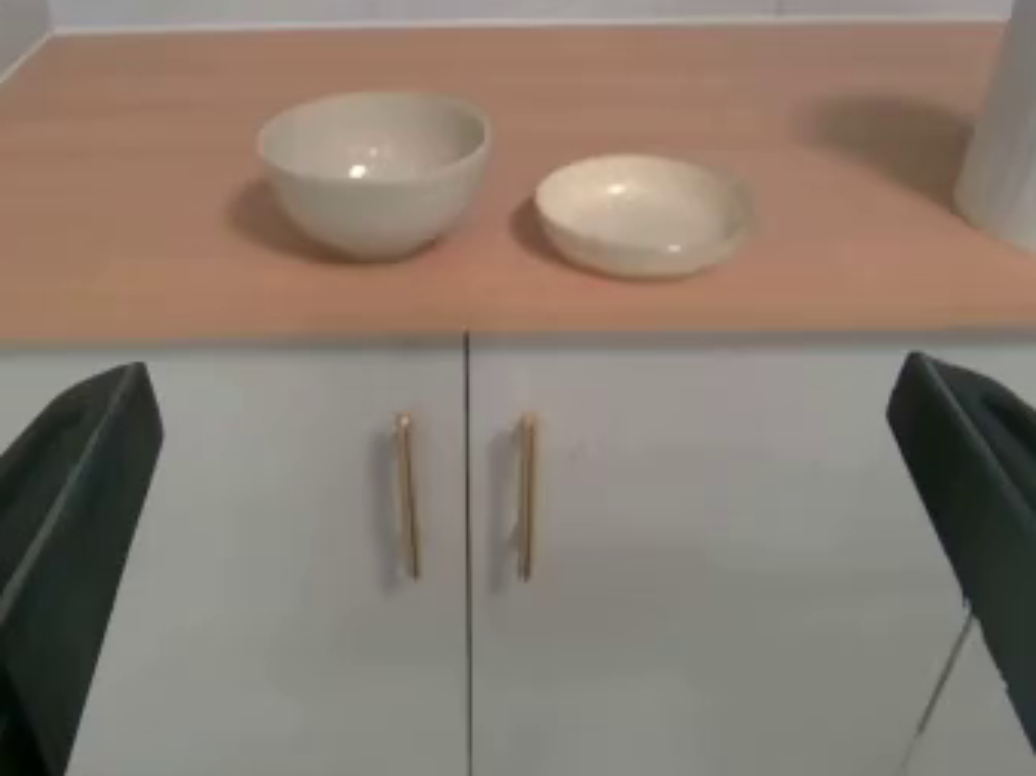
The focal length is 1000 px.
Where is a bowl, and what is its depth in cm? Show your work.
Pixel: (375, 194)
Edge pixels: (271, 176), (479, 176)
Apparent span = 479 - 271 = 208 px
Actual span: about 11.9 cm
Distance = focal length * actual span / apparent span = 1000 * 11.9 / 208 = 57.2 cm
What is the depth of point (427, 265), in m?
0.612
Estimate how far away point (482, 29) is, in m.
1.047
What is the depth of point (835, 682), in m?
0.826
